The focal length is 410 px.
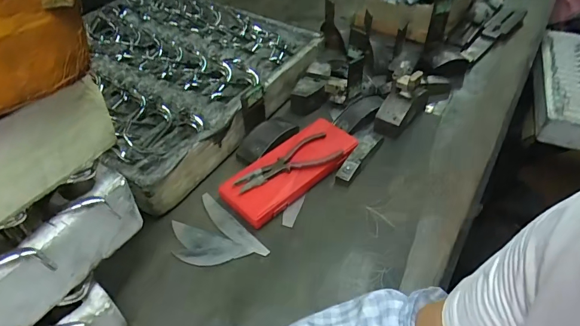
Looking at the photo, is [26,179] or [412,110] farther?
[412,110]

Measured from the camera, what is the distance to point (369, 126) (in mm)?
790

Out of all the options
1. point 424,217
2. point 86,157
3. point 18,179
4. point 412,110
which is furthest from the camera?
point 412,110

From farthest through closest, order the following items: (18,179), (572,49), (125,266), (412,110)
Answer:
(572,49) > (412,110) > (125,266) > (18,179)

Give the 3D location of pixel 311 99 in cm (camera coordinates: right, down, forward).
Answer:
(4.5, -13.2, 84.8)

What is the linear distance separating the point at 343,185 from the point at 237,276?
0.24 metres

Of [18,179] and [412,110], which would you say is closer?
[18,179]

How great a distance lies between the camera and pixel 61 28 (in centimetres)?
29.3

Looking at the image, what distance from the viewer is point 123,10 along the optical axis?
0.98 metres

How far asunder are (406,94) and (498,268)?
552 millimetres

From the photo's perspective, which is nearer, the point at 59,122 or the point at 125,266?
the point at 59,122

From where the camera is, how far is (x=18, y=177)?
33.0cm

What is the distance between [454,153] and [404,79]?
0.617ft

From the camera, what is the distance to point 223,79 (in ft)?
2.72

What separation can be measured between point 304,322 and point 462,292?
6.25 inches

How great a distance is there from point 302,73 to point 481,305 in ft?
2.19

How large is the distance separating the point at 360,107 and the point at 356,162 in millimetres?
184

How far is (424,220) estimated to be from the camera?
64.5cm

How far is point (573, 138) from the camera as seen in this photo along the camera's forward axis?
1.10 metres

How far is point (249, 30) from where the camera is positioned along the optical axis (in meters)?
0.94

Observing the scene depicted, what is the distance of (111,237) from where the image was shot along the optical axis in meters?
0.45

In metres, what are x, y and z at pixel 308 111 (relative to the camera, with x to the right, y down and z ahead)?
(0.039, -0.109, 0.865)

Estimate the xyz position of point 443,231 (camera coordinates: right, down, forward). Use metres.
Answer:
(0.240, 0.107, 0.639)
